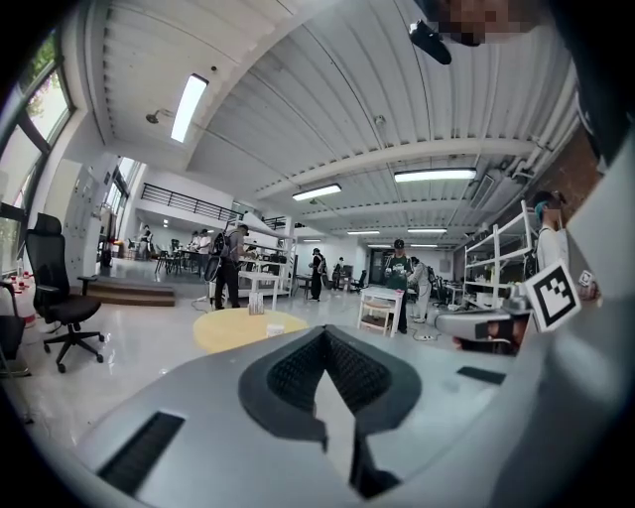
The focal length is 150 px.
### Is the gap between the camera and the table at 233,328 smaller than 50 centimetres?
no

### How far does the camera sit from the spot at 289,156 (centimetres)?
about 239 centimetres

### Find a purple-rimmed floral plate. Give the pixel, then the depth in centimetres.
purple-rimmed floral plate not visible

